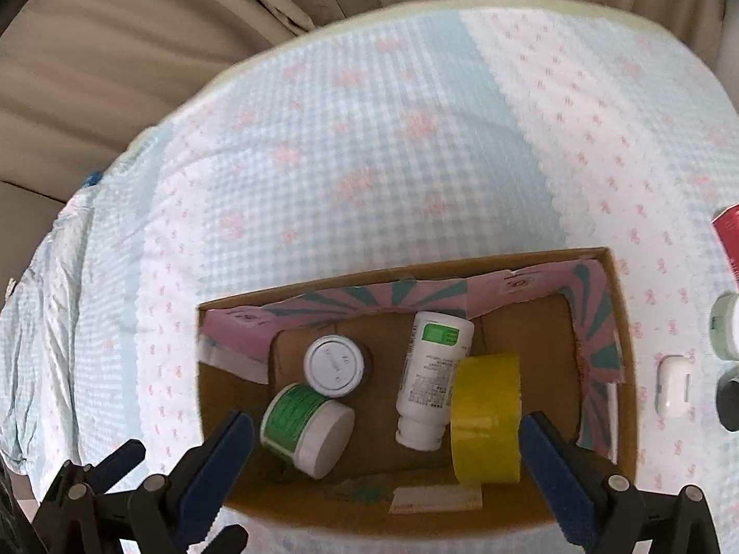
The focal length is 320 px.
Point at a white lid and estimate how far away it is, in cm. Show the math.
Position in the image: (333, 365)
Endpoints: (311, 343), (356, 388)
Size in the image = sqrt((356 - 311)**2 + (388 - 343)**2) = 64 px
Real size ~ 5.1 cm
Distance from the camera = focal length * real size / size in the image = 320 * 5.1 / 64 = 25.5 cm
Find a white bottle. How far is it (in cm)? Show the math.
Position in the image: (429, 380)
Endpoints: (417, 450), (446, 314)
Size in the image = sqrt((446 - 417)**2 + (450 - 314)**2) = 139 px
Real size ~ 10.3 cm
Distance from the camera = focal length * real size / size in the image = 320 * 10.3 / 139 = 23.7 cm
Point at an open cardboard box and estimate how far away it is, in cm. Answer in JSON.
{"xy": [622, 333], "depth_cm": 15.3}
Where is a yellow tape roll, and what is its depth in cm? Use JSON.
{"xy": [486, 417], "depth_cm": 16.9}
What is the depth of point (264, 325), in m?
0.270
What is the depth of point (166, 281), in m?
0.377
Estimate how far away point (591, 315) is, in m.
0.196
